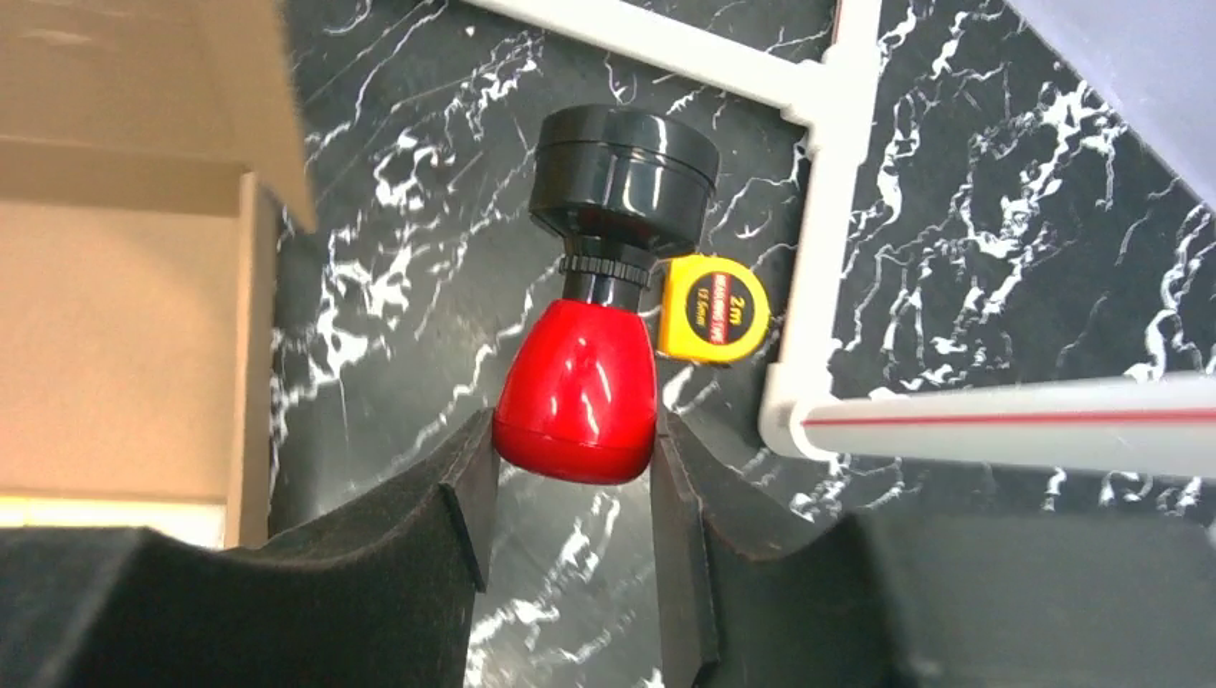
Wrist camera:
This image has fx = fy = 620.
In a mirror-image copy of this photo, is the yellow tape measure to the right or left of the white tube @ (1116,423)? right
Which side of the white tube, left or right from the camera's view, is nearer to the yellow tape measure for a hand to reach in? left
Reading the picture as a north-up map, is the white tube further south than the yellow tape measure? yes
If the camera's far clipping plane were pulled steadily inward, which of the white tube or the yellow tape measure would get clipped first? the yellow tape measure
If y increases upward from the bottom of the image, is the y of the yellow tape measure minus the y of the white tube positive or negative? positive
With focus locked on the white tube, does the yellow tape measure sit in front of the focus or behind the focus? behind the focus
